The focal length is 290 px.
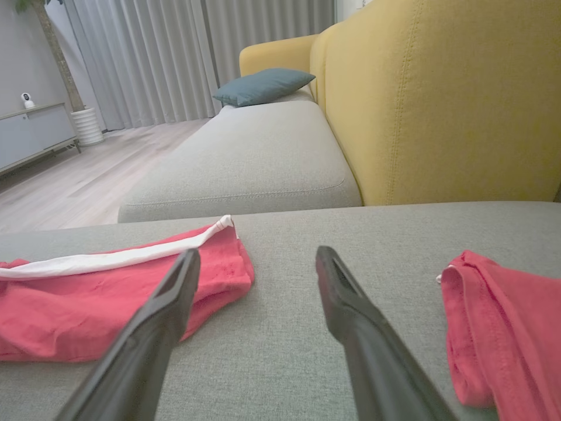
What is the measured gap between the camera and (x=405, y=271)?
279mm

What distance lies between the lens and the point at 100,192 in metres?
1.699

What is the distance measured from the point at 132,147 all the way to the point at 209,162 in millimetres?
2385

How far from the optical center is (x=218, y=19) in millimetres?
3239

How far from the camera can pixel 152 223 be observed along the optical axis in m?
0.447

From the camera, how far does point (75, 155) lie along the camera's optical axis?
270.3cm

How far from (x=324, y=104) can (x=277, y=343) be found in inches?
56.56

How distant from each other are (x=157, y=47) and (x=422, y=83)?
3.748 m

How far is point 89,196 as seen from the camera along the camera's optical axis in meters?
1.664

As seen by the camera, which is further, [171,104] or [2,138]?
[171,104]

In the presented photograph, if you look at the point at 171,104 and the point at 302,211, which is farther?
the point at 171,104

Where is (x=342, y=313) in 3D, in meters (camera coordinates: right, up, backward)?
(0.017, -0.029, -0.079)

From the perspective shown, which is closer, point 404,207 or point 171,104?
point 404,207

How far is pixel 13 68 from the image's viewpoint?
245.1 centimetres

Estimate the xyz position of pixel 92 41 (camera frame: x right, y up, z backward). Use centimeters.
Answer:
(-224.1, 202.5, -332.8)

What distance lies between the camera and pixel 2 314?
223 millimetres

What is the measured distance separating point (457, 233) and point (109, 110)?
436.2cm

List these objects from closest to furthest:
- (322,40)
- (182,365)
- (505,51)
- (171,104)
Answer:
(182,365)
(505,51)
(322,40)
(171,104)

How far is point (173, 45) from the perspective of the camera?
3341mm

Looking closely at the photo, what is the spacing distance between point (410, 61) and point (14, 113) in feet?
9.416

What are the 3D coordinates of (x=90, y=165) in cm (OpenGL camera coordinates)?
(-159.7, 38.6, -230.5)

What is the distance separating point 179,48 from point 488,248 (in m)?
3.850

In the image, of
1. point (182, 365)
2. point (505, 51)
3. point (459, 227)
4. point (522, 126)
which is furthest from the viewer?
point (522, 126)
